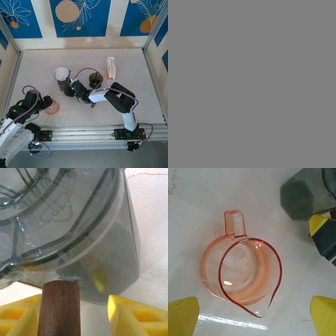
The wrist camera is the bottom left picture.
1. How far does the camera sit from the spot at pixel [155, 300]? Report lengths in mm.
roughly 107 mm
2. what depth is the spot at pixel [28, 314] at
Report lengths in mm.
roughly 64 mm
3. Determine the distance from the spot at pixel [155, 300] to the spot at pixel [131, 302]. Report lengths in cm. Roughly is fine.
roughly 4 cm
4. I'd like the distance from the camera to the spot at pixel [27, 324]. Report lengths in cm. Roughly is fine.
roughly 6 cm
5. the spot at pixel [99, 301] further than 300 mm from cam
no
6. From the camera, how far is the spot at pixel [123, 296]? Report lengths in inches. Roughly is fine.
roughly 5 in
